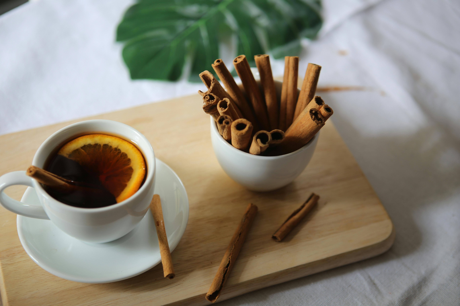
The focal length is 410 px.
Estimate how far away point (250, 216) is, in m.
0.376
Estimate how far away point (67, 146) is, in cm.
32.8
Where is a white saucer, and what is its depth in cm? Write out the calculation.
Position in the image: (111, 253)
Edge pixels: (32, 258), (187, 218)
Apparent size = √((187 − 32)² + (258 − 218)²) = 160 px
True size ≈ 12.9 cm
Depth = focal length × true size ÷ apparent size = 410 × 12.9 ÷ 160 = 33.1 cm
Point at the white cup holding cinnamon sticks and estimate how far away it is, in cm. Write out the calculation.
Position in the image: (259, 164)
Edge pixels: (216, 156), (306, 166)
Apparent size = √((306 − 216)² + (166 − 156)²) = 91 px
True size ≈ 7.8 cm
Depth = focal length × true size ÷ apparent size = 410 × 7.8 ÷ 91 = 35.1 cm
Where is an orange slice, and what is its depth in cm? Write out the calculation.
Position in the image: (109, 162)
Edge pixels: (72, 140), (141, 181)
Apparent size = √((141 − 72)² + (181 − 140)²) = 80 px
True size ≈ 6.4 cm
Depth = focal length × true size ÷ apparent size = 410 × 6.4 ÷ 80 = 32.8 cm
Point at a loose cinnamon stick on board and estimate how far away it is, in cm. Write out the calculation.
Position in the image: (231, 253)
Edge pixels: (210, 301), (254, 205)
Apparent size = √((254 − 210)² + (301 − 205)²) = 106 px
True size ≈ 9.0 cm
Depth = focal length × true size ÷ apparent size = 410 × 9.0 ÷ 106 = 34.8 cm
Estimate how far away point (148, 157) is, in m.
0.325
